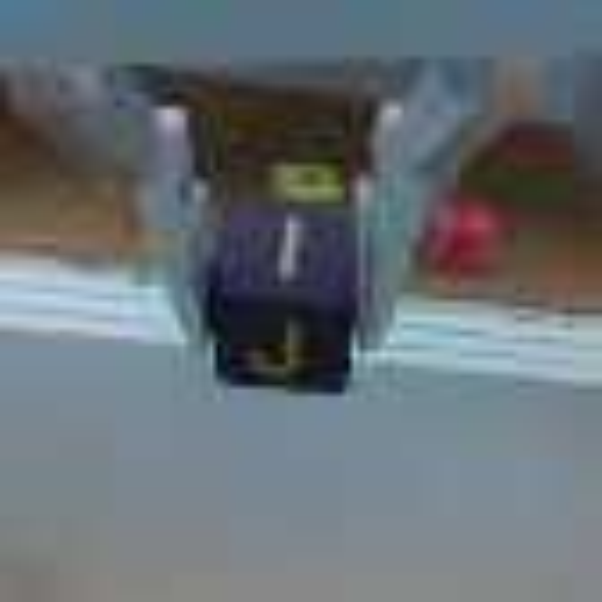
1. Give the 3D distance separating the surface at [68, 483] and the surface at [132, 440].
[a] 8.8cm [b] 4.9cm [c] 16.0cm [d] 28.9cm
b
2. Looking at this photo, what's the depth of the surface at [68, 483]?
[a] 73.1cm [b] 23.6cm [c] 13.4cm [d] 41.6cm
d
3. distance from camera to the surface at [268, 311]?
[a] 37.2cm [b] 75.7cm [c] 18.3cm [d] 153.8cm
c
4. Between the surface at [111, 247] and the surface at [576, 275], how far is it?
[a] 28.3cm [b] 13.8cm
a
5. I want the one farther from the camera, the surface at [268, 189] or the surface at [132, 440].
[a] the surface at [132, 440] [b] the surface at [268, 189]
b
6. camera to the surface at [111, 247] distance pls
[a] 62.9cm [b] 18.1cm [c] 27.4cm [d] 41.6cm
d
7. What's the z-distance of the surface at [576, 275] from the camera?
[a] 83.5cm [b] 47.5cm
b
